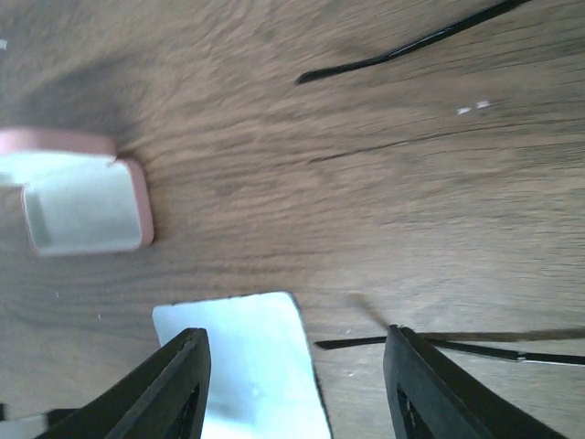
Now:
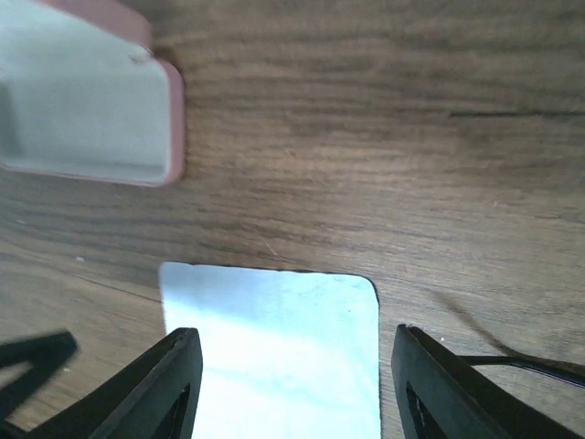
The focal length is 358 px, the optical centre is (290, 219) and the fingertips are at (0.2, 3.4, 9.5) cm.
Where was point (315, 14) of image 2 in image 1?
[213, 111]
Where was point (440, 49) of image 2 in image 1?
[291, 120]
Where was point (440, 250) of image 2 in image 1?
[327, 261]
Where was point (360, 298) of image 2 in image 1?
[286, 309]
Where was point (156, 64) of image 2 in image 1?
[121, 165]
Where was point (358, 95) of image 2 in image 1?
[250, 160]
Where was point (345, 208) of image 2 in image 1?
[261, 241]
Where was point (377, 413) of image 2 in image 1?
[320, 403]
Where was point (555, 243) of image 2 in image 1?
[398, 241]
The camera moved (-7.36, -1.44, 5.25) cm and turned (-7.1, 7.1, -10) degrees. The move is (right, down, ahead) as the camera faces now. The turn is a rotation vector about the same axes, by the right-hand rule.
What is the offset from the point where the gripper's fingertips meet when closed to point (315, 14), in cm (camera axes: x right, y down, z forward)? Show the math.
In image 1: (213, 111)
Lens distortion: small
With the camera's turn undone = (213, 111) rotated by (7.1, -7.1, 10) degrees = (186, 39)
Disparity in x = 186 - 315 = -129 px
Pixels from centre = 186 - 290 = -104 px
Depth = (focal length * move right - pixels from centre * move ahead) / disparity = (358 * (-7.36) - (-104) * 5.25) / (-129) = (-2634.88 - (-546)) / (-129) = -2088.88 / (-129) = 16.2 cm
Right of the camera = (x - centre x) * depth / focal length = (315 - 290) * 16.2 / 358 = 1.1 cm
Down from the camera = (y - centre y) * depth / focal length = (14 - 219) * 16.2 / 358 = -9.3 cm
Offset = (right, down, depth) - fingertips = (1.1, -9.3, 16.2) - (0.2, 3.4, 9.5) = (0.9, -12.7, 6.7) cm
Would closing now pinch that exact spot? no
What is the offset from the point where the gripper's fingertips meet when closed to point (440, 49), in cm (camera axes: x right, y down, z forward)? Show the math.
In image 1: (291, 120)
Lens distortion: small
With the camera's turn undone = (291, 120) rotated by (7.1, -7.1, 10) degrees = (268, 68)
Disparity in x = 268 - 440 = -172 px
Pixels from centre = 268 - 290 = -22 px
Depth = (focal length * move right - pixels from centre * move ahead) / disparity = (358 * (-7.36) - (-22) * 5.25) / (-172) = (-2634.88 - (-115.5)) / (-172) = -2519.38 / (-172) = 14.6 cm
Right of the camera = (x - centre x) * depth / focal length = (440 - 290) * 14.6 / 358 = 6.1 cm
Down from the camera = (y - centre y) * depth / focal length = (49 - 219) * 14.6 / 358 = -6.9 cm
Offset = (right, down, depth) - fingertips = (6.1, -6.9, 14.6) - (0.2, 3.4, 9.5) = (5.9, -10.3, 5.1) cm
Would closing now pinch that exact spot? no
